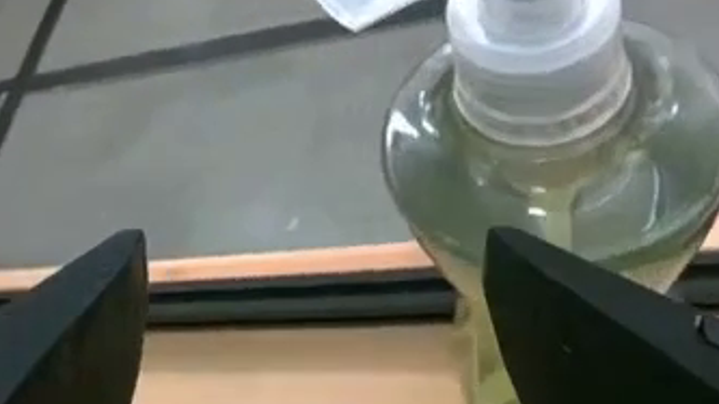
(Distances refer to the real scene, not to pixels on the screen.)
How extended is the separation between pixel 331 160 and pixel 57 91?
35.82 inches

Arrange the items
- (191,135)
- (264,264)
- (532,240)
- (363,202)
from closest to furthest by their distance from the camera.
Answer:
(532,240)
(264,264)
(363,202)
(191,135)

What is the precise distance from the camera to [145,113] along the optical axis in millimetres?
1729

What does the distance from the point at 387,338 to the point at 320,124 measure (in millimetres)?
1254

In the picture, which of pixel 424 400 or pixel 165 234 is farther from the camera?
pixel 165 234

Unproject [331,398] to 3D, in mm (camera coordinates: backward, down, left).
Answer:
(-319, 86, 14)

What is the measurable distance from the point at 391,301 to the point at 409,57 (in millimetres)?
1325

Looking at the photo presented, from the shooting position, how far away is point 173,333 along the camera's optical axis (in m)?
0.356

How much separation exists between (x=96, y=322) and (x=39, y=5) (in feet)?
7.920

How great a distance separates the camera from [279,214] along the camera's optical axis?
4.765 ft

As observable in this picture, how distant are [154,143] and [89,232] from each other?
263 millimetres

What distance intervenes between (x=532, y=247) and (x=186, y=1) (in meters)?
1.998

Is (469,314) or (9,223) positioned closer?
(469,314)

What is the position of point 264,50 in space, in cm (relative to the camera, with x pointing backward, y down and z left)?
(-173.1, -38.1, 24.1)

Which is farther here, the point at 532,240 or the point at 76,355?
the point at 532,240

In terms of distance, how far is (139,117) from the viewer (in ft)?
5.673

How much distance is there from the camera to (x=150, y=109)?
1.734m

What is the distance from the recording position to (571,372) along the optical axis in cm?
8.9

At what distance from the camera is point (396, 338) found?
32.7 cm

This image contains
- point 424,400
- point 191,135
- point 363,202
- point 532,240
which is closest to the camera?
point 532,240

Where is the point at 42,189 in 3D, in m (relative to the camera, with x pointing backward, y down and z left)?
(-1.687, -0.030, 0.801)

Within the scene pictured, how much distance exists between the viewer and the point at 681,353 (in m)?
0.072

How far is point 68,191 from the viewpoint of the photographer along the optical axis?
1655 millimetres
